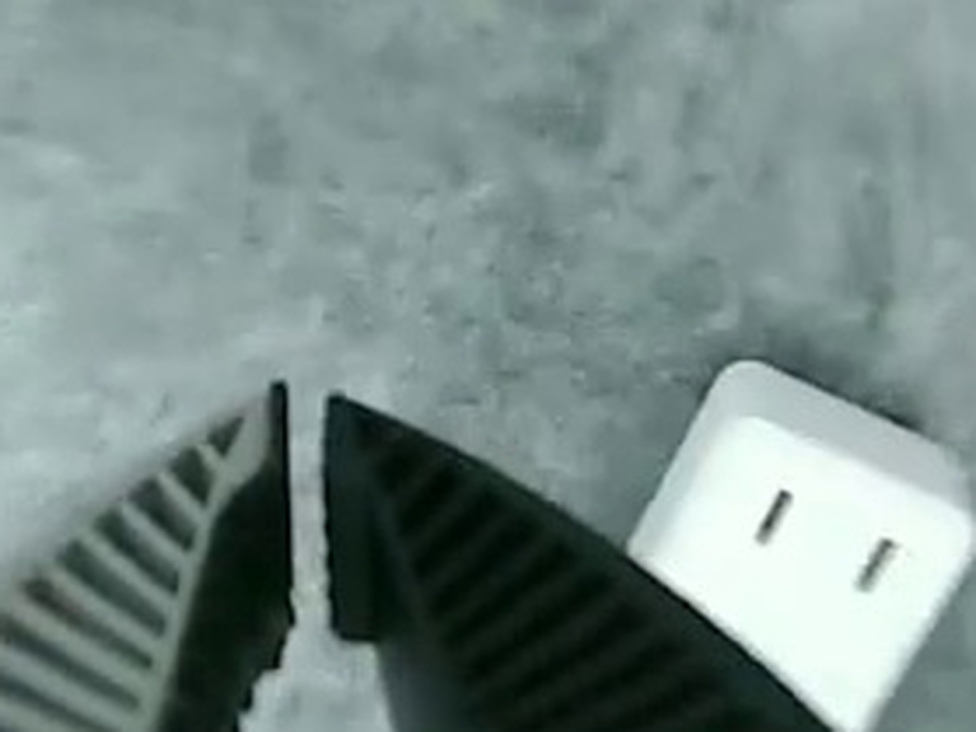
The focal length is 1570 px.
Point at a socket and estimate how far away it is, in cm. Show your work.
Pixel: (809, 534)
Edge pixels: (674, 461), (934, 618)
Apparent size = √((934 - 674)² + (618 - 461)²) = 304 px
Real size ≈ 3.1 cm
Depth = focal length · real size / apparent size = 1570 · 3.1 / 304 = 16.0 cm
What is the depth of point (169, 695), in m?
0.09
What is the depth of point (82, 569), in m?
0.10
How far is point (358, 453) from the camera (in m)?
0.12
